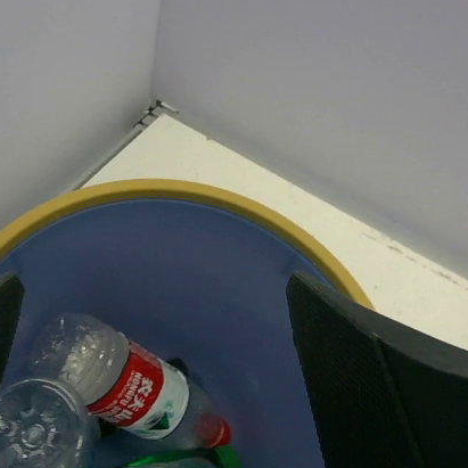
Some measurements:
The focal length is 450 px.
Operator: Is the width of the bottle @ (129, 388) too great for fingers that open to 3 cm?
Options: Yes | No
Robot: Yes
Operator: To get the bin @ (185, 264) onto the bottle, is the required image direction down or up?
Options: up | down
Robot: down
Operator: Which lateral direction should the bottle be displaced in so that it is horizontally centred in the frame, the camera remaining stationary?
Options: right | left
Robot: right
